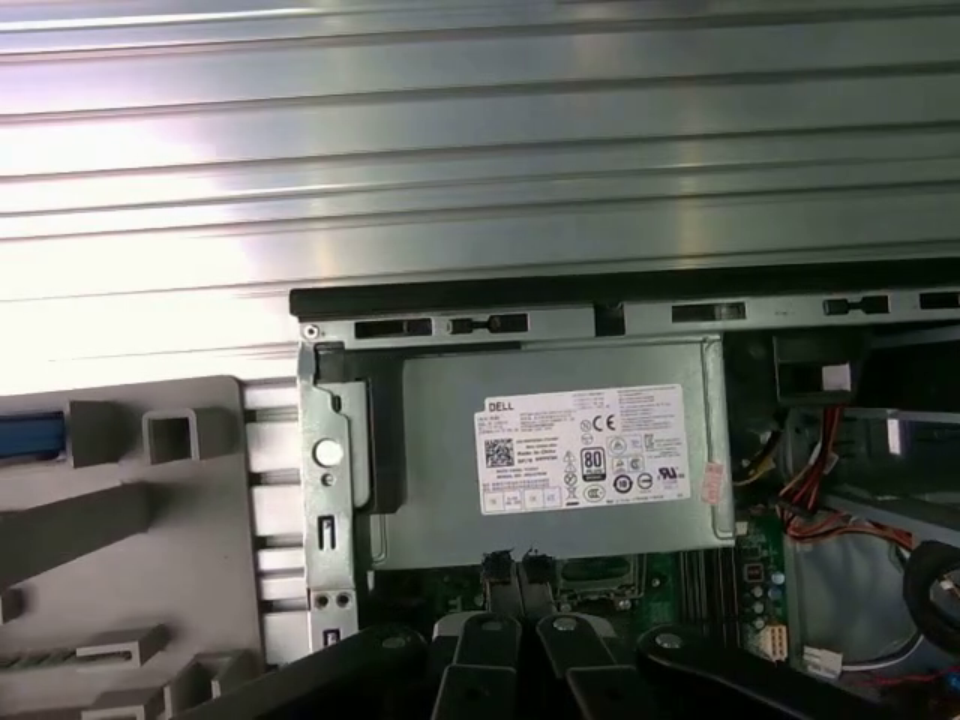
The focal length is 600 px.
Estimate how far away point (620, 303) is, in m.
0.209
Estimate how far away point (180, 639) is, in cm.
35.7
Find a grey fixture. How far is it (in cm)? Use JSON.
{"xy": [152, 525], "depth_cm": 35.9}
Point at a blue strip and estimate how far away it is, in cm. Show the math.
Pixel: (27, 435)
Edges: (31, 412), (34, 459)
Size in pixels = √((34 - 31)² + (459 - 412)²) = 47 px
Real size ≈ 2.4 cm
Depth = focal length · real size / size in pixels = 600 · 2.4 / 47 = 30.6 cm
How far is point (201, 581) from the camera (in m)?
0.359
